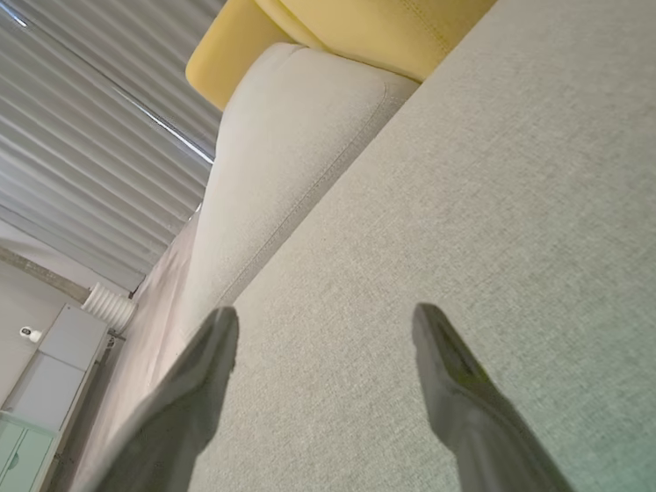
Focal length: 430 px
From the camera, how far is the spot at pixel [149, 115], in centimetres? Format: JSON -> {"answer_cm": 356.3}
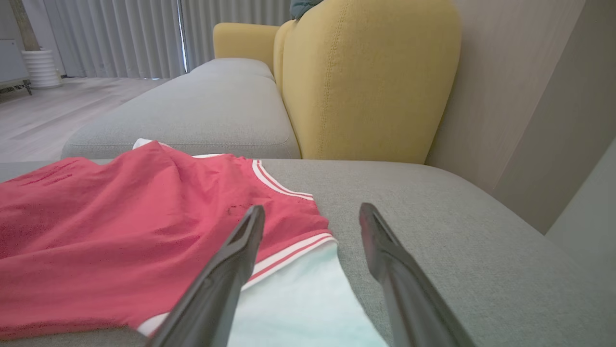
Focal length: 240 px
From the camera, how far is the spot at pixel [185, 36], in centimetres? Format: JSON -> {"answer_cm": 299.5}
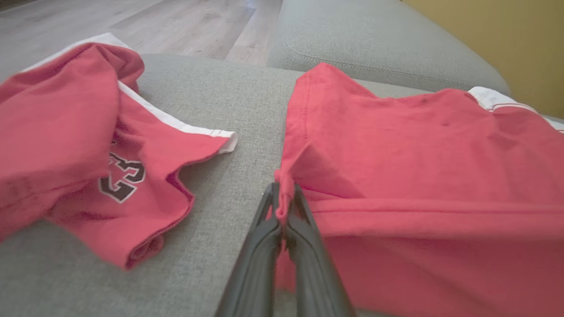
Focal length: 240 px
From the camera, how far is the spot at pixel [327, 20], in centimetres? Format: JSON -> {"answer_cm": 58.4}
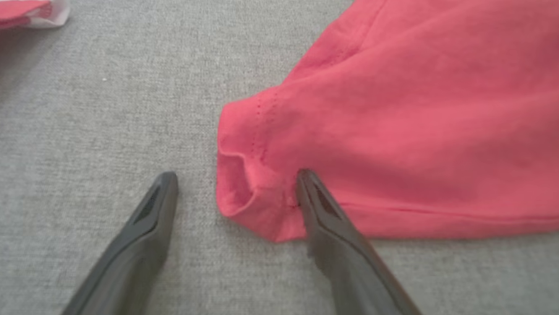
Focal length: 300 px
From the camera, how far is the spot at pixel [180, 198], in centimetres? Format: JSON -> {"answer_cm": 9.3}
